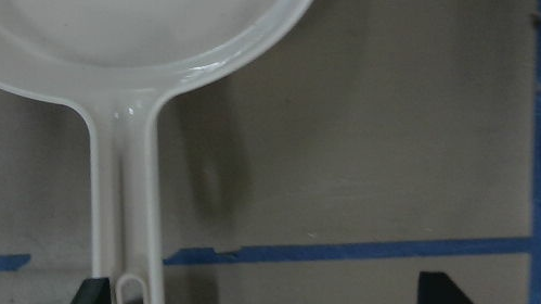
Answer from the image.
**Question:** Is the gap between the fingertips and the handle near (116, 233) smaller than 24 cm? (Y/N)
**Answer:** Y.

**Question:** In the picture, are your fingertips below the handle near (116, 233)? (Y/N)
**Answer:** Y.

